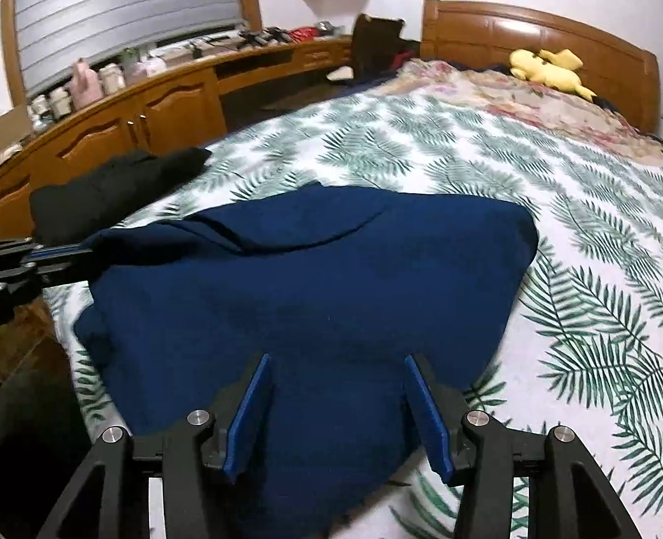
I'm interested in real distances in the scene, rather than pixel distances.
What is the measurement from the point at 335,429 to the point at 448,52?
6.086ft

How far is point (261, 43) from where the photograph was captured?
126.4 cm

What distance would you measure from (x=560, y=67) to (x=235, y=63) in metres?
1.557

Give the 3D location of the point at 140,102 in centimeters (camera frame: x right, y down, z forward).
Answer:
(-65.9, -57.8, 80.0)

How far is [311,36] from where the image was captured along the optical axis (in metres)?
1.451

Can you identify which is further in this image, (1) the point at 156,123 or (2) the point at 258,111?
(2) the point at 258,111

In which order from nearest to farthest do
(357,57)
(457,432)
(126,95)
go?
(457,432), (126,95), (357,57)

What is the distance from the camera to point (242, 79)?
111.4cm

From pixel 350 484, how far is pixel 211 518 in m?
0.076

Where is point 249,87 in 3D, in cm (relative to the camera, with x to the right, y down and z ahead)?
(-37.6, -82.4, 119.0)

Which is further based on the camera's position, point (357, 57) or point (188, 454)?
point (357, 57)

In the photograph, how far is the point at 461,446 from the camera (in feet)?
0.209

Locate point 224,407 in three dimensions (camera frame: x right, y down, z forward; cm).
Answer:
(-3.1, 3.9, 7.8)

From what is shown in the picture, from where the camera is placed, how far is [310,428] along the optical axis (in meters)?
0.111

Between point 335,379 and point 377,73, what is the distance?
1408mm

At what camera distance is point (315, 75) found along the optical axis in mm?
1458

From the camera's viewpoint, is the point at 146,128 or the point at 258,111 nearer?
the point at 146,128

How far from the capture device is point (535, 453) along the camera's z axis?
5.8 cm

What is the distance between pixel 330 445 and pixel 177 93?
1.210 metres

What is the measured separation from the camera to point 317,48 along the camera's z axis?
1348 mm

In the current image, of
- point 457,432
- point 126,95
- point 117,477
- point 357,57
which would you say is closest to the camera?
point 117,477

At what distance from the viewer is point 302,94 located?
1.428m

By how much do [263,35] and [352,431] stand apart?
1.818m
